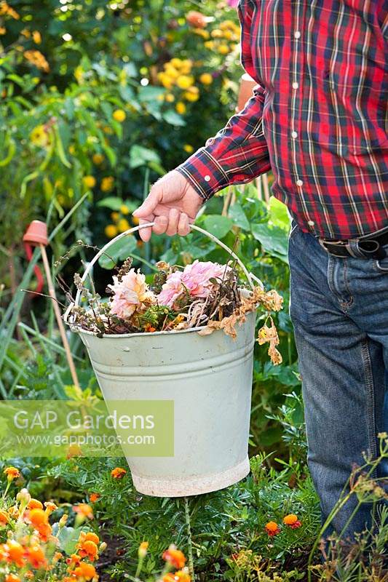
Q: Quick check: width of the bucket handle at (193, 227)?
A: Best guess: 0.8 feet.
Q: Wider than 0.61 feet? I mean the galvanised bucket at (192, 394). Answer yes or no.
A: Yes
Q: real length of the bucket rim?
A: It measures roughly 1.0 feet.
Q: What's the camera's distance to the shirt sleeve?
A: 7.1 feet.
Q: Which is the bigger of the two objects in reality, the bucket base or the galvanised bucket at (192, 394)?
A: In real life, the galvanised bucket.
